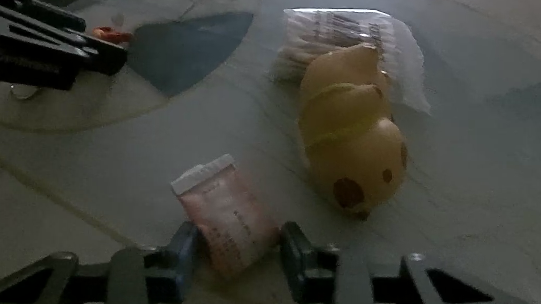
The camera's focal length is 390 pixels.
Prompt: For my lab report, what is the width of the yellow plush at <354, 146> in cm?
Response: ~4.0 cm

